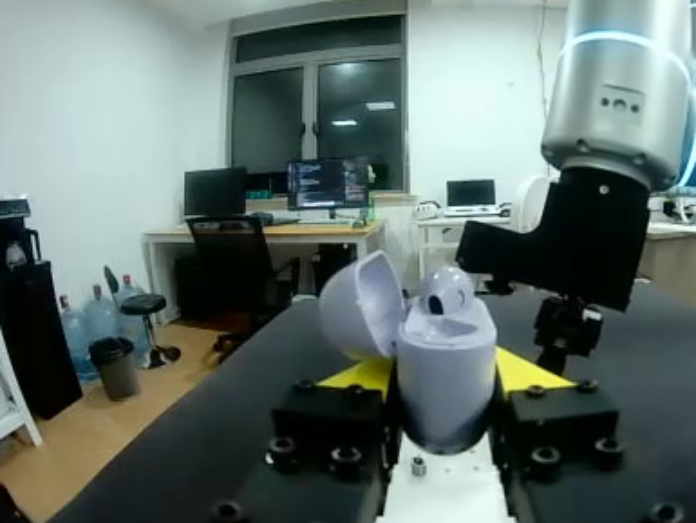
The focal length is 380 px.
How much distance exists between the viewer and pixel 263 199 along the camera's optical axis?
123.49 inches

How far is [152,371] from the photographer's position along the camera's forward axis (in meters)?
1.970

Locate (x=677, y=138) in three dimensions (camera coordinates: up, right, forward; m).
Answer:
(0.066, 0.185, 0.148)

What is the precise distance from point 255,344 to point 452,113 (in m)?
2.556

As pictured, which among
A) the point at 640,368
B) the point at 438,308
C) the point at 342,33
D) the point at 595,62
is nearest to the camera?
the point at 438,308

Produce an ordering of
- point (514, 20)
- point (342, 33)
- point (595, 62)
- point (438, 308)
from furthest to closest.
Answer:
point (342, 33) → point (514, 20) → point (595, 62) → point (438, 308)

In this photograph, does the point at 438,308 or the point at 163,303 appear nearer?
the point at 438,308

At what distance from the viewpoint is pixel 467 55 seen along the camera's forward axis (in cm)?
247.3

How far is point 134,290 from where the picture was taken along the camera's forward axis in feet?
7.280

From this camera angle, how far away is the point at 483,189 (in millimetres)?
2385

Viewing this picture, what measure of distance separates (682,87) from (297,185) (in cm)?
255.4

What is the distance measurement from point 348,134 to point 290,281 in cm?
146.1

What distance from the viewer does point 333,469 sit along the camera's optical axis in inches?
2.81

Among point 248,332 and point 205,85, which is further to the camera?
point 205,85

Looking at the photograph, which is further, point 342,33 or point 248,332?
point 342,33

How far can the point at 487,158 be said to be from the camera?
2581mm

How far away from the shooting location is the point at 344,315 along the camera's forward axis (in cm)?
10.8

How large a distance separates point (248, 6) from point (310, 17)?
1.794 feet

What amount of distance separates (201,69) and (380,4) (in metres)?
1.666

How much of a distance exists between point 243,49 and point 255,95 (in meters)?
0.484

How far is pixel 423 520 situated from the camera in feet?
0.631

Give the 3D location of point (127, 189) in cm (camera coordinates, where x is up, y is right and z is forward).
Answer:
(42.1, -157.2, 230.8)

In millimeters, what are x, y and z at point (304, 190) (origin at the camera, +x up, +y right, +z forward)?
(474, -307, 2591)
